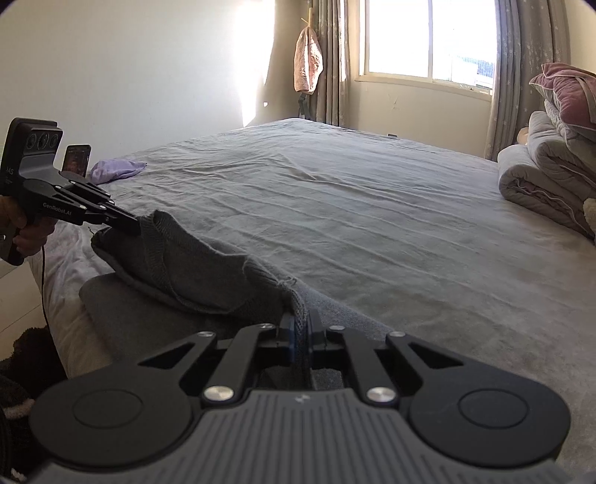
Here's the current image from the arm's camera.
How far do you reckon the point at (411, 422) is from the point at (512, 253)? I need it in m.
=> roughly 0.470 meters
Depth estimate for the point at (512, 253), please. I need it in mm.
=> roughly 371 millimeters
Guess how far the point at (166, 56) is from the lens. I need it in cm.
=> roughly 137.4 centimeters
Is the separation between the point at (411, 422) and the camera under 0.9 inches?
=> no
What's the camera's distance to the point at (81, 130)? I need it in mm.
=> roughly 1153 millimeters
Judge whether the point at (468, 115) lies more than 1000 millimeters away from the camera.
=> yes
